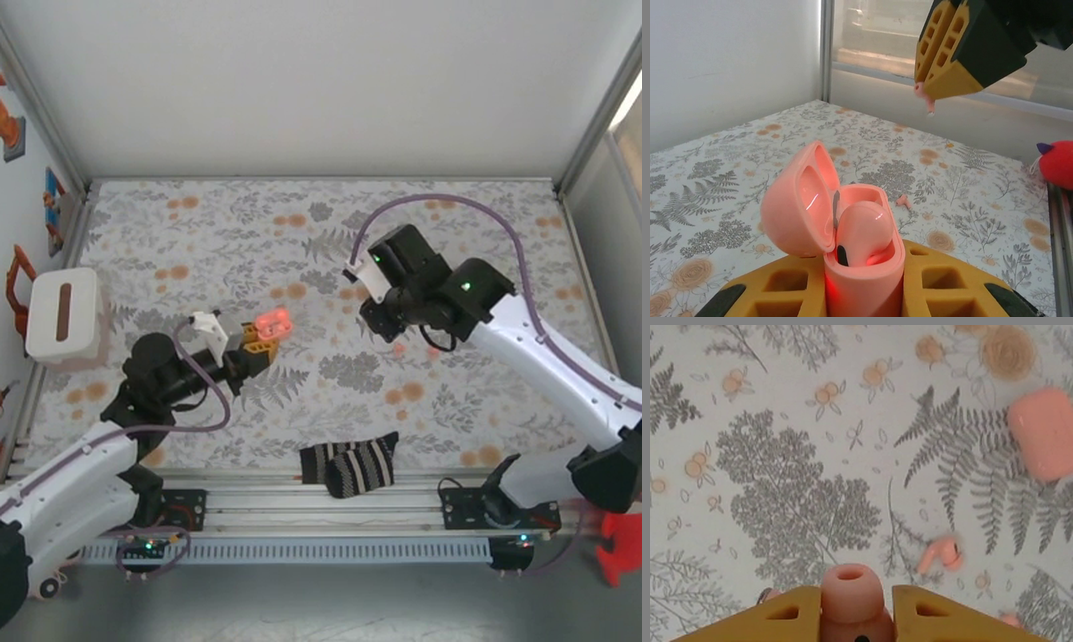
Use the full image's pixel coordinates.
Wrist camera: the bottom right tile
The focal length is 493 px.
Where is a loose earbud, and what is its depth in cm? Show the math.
Location: (940, 554)
Opposite edges: (922, 556), (960, 552)
Apparent size = sqrt((960 - 922)^2 + (556 - 552)^2) = 38 px
Physical size: about 2.5 cm
Distance from the camera = focal length * physical size / apparent size = 493 * 2.5 / 38 = 32.4 cm
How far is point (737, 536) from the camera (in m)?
0.315
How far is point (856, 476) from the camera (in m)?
0.328
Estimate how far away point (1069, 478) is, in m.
0.343
